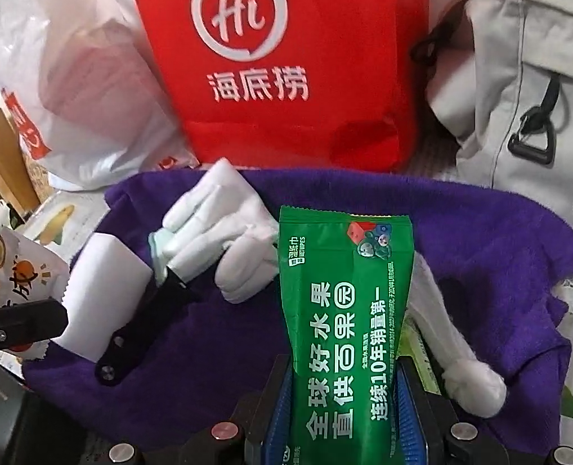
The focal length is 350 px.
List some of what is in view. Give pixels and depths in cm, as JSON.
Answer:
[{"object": "green wipes packet", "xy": [348, 345], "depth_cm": 10.9}]

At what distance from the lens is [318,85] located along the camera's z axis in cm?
23.8

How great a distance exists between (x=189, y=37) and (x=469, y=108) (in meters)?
0.229

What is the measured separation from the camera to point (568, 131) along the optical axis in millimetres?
159

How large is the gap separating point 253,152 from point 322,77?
110mm

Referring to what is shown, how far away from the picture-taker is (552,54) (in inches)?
5.75

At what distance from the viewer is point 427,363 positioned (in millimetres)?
141

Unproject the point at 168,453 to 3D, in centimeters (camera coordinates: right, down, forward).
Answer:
(-3.3, 5.4, 7.2)

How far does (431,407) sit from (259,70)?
0.825ft

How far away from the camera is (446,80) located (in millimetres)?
226

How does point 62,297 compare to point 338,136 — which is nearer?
point 62,297

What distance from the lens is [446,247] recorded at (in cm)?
21.3

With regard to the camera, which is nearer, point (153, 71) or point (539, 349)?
point (539, 349)

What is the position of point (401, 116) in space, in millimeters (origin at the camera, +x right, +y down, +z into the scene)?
(82, -89, 240)

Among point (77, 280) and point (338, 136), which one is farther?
point (338, 136)

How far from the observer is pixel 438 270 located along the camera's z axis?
205mm

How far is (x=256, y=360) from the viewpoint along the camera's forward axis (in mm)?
193

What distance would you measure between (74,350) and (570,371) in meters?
0.306
